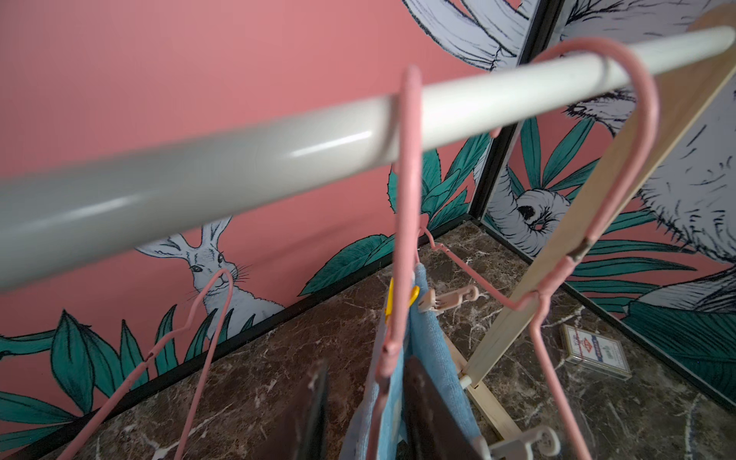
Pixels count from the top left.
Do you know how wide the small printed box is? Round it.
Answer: 6 cm
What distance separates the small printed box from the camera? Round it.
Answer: 44 cm
